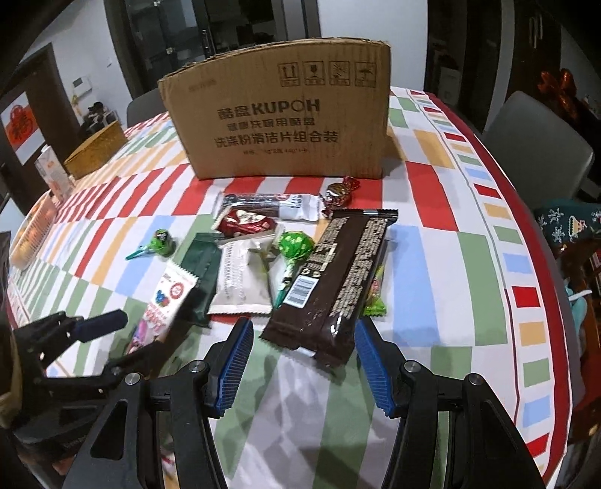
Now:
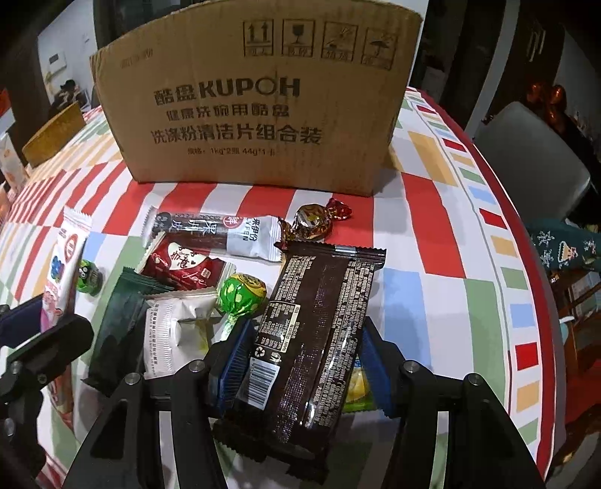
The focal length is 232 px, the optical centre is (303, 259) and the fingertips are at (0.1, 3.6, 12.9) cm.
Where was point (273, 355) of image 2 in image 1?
[315, 273]
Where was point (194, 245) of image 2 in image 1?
[256, 211]
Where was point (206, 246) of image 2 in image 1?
[263, 213]
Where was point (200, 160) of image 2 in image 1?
[253, 159]
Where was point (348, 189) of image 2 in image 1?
[362, 174]
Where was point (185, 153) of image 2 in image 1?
[241, 154]
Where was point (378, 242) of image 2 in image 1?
[386, 207]
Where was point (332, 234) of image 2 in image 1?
[352, 203]
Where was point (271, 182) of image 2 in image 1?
[306, 171]
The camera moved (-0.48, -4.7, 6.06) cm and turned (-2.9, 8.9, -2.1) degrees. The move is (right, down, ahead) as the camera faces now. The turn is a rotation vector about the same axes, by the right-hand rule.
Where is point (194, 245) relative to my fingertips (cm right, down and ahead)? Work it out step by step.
Match in image 1: (256, 211)
Lens distortion: small
Without the rotation = (256, 211) rotated by (2.9, -8.9, 2.1) degrees = (218, 194)
Disparity in y = 194 - 245 = -51 px
Pixels from centre = 194 - 259 = -65 px
Depth = (focal length × move down - pixels from centre × move ahead) / disparity = (232 × (-4.7) - (-65) × 6.06) / (-51) = (-1090.4 - (-393.9)) / (-51) = -696.5 / (-51) = 13.7 cm
Right of the camera ≈ -7.0 cm
Down from the camera ≈ -0.9 cm
Offset = (right, down, depth) - fingertips = (-7.0, -0.9, 13.7) - (0.1, 3.6, 12.9) = (-7.1, -4.5, 0.8) cm
Is that point where the fingertips would close? no
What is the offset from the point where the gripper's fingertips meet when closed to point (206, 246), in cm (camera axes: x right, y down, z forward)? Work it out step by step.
Match in image 1: (263, 213)
Lens distortion: small
Without the rotation = (263, 213) rotated by (2.9, -8.9, 2.1) degrees = (226, 196)
Disparity in y = 196 - 246 = -50 px
Pixels from centre = 196 - 259 = -63 px
Depth = (focal length × move down - pixels from centre × move ahead) / disparity = (232 × (-4.7) - (-63) × 6.06) / (-50) = (-1090.4 - (-381.78)) / (-50) = -708.62 / (-50) = 14.2 cm
Right of the camera ≈ -6.4 cm
Down from the camera ≈ -0.8 cm
Offset = (right, down, depth) - fingertips = (-6.4, -0.8, 14.2) - (0.1, 3.6, 12.9) = (-6.5, -4.4, 1.3) cm
Is that point where the fingertips would close? no
